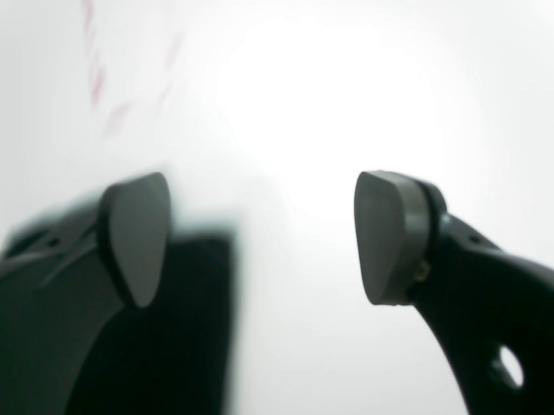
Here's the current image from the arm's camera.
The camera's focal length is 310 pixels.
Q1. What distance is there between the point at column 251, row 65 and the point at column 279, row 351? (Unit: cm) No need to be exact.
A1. roughly 22 centimetres

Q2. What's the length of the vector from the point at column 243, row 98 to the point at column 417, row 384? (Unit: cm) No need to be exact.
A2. About 23 centimetres, straight-line.

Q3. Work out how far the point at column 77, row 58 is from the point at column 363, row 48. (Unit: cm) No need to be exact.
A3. Around 28 centimetres, point to point.

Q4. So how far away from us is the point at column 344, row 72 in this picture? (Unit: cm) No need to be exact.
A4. 23 centimetres or so.

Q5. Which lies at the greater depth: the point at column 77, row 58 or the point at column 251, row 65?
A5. The point at column 77, row 58 is the farther one.

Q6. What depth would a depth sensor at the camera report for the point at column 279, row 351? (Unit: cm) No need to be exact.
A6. That's 21 centimetres.

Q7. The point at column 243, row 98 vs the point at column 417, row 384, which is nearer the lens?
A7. The point at column 417, row 384 is nearer.

